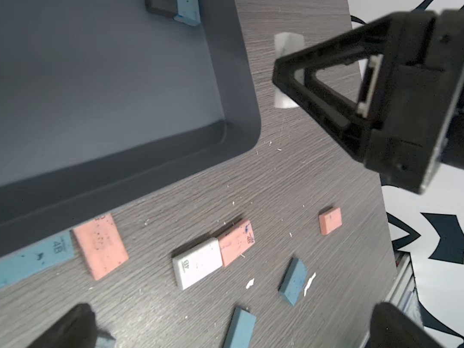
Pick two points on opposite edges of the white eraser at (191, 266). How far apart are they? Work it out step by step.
Physical span ≈ 4.5 cm
Opposite edges: (175, 275), (220, 252)
Span in pixels = √((220 - 175)² + (275 - 252)²) = 51 px
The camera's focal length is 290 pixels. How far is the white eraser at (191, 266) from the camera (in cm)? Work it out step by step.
Distance = focal length · physical span / span in pixels = 290 · 4.5 / 51 = 25.6 cm
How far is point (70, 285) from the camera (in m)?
0.186
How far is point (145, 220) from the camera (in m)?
0.225
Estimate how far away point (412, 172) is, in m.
0.114
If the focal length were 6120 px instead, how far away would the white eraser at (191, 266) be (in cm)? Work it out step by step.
Distance = focal length · physical span / span in pixels = 6120 · 4.5 / 51 = 540.0 cm
